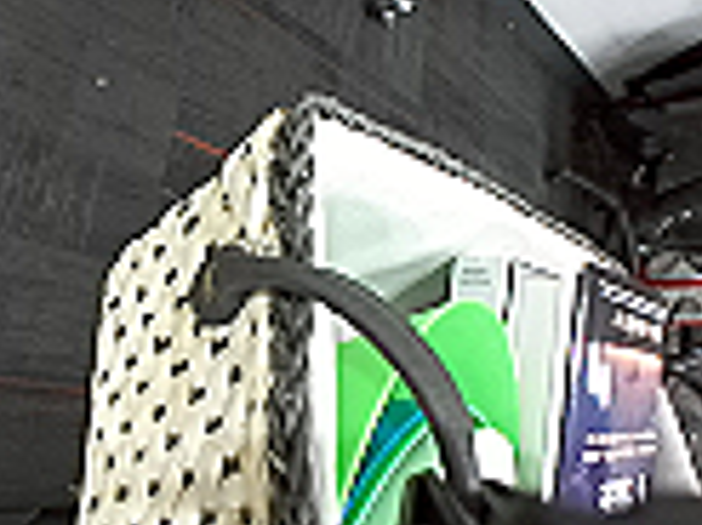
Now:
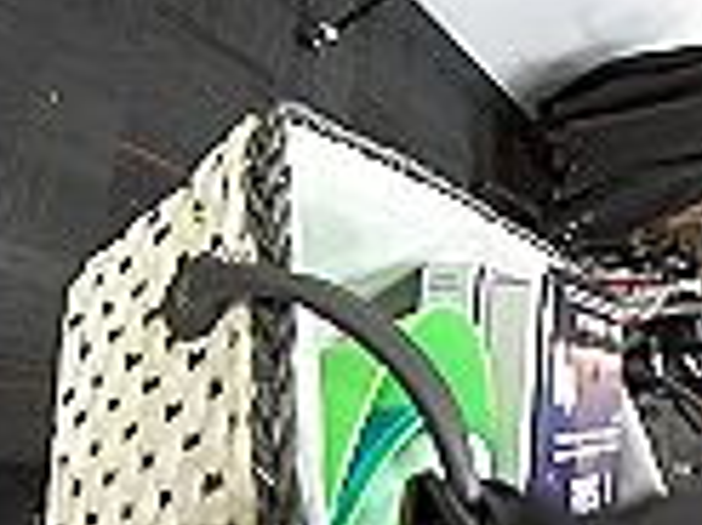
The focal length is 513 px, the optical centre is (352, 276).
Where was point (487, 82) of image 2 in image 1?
[567, 56]
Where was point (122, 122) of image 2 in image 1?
[175, 108]
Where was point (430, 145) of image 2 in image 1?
[504, 128]
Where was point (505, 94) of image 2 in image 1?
[585, 69]
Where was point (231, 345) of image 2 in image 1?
moved
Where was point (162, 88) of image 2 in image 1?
[220, 68]
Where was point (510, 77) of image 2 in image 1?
[594, 49]
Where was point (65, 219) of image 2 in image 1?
[114, 220]
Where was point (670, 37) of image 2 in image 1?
out of view
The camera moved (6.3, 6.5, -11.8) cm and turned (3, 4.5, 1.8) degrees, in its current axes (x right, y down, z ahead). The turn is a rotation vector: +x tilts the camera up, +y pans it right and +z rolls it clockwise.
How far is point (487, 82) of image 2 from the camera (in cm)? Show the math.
Same point in image 1: (567, 56)
Lens distortion: small
With the camera's turn undone = (567, 56) rotated by (-3, -4.5, -1.8) degrees = (511, 87)
Shift in x = 511 - 487 = 24 px
Pixels from centre = 511 - 352 = 159 px
Depth = (focal length * move right - pixels from centre * move ahead) / shift = (513 * 6.3 - 159 * (-11.8)) / 24 = (3231.9 - (-1876.2)) / 24 = 5108.1 / 24 = 212.8 cm
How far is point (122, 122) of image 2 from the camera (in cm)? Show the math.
Same point in image 1: (175, 108)
Lens distortion: small
With the camera's turn undone = (175, 108) rotated by (-3, -4.5, -1.8) degrees = (127, 139)
Shift in y = 139 - 122 = 17 px
Pixels from centre = 139 - 276 = -137 px
Depth = (focal length * move down - pixels from centre * move ahead) / shift = (513 * 6.5 - (-137) * (-11.8)) / 17 = (3334.5 - 1616.6) / 17 = 1717.9 / 17 = 101.1 cm
